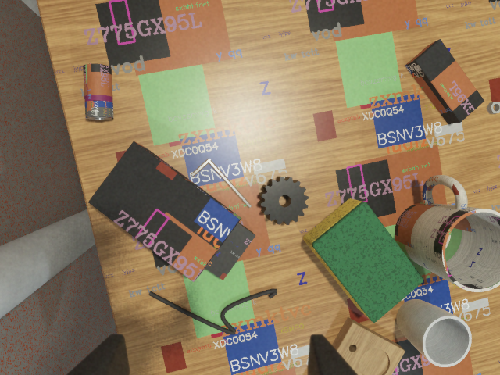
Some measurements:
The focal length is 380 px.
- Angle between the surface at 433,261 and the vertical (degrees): 2
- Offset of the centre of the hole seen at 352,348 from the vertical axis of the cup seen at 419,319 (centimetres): 8.5
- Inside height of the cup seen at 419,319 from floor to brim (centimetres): 5.4
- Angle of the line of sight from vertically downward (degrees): 8
